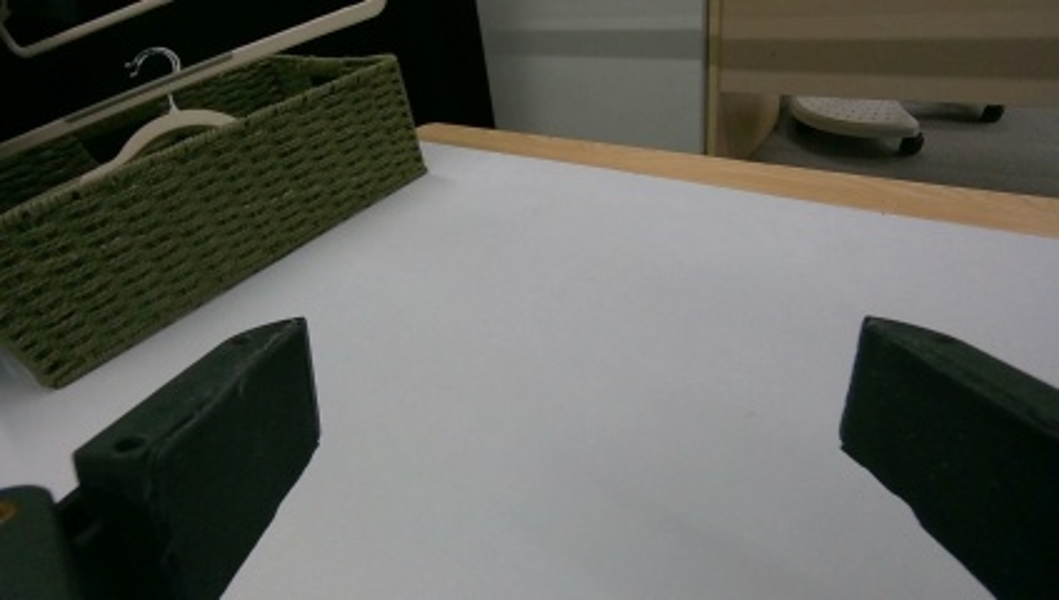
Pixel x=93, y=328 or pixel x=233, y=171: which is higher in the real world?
Pixel x=233, y=171.
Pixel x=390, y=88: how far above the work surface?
3.8 in.
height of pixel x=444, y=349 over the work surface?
0.0 in.
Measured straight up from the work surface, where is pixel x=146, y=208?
3.5 in.
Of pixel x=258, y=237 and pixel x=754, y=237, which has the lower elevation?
Pixel x=754, y=237.
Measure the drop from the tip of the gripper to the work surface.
6.0 in.
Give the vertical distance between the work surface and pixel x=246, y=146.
3.9 in.
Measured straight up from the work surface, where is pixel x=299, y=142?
3.4 in.
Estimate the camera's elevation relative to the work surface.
8.9 in.
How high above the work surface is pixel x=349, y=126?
3.2 in.
